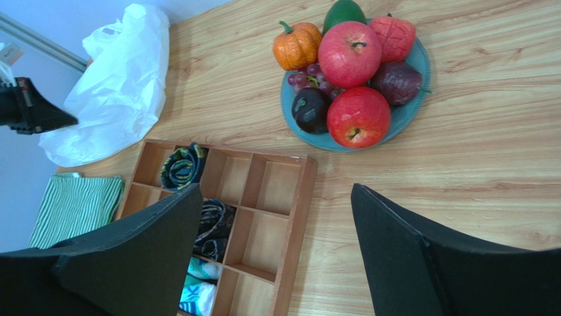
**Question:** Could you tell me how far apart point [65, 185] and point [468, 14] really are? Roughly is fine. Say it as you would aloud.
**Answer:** Eight hundred ninety-two millimetres

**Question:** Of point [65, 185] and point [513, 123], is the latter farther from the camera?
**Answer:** Nope

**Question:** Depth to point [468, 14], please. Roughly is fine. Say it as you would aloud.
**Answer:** Three hundred ninety-three millimetres

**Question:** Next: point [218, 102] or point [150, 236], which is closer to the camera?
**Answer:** Point [150, 236]

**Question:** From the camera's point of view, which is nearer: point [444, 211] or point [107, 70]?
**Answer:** Point [444, 211]

